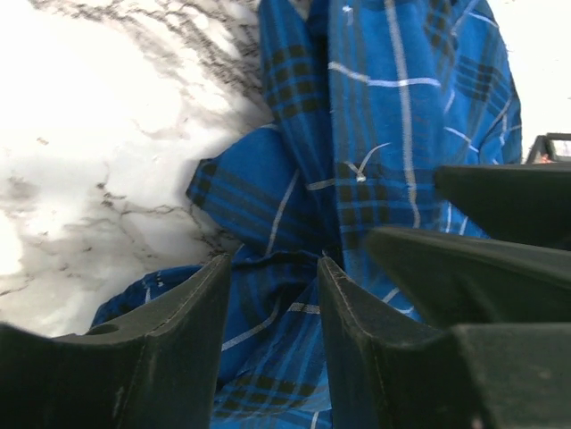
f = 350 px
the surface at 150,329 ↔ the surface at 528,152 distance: 0.655 m
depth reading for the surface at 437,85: 0.180 m
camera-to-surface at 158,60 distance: 0.190 m
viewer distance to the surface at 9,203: 0.162 m
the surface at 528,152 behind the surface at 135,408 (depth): 0.496 m
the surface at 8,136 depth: 0.157 m
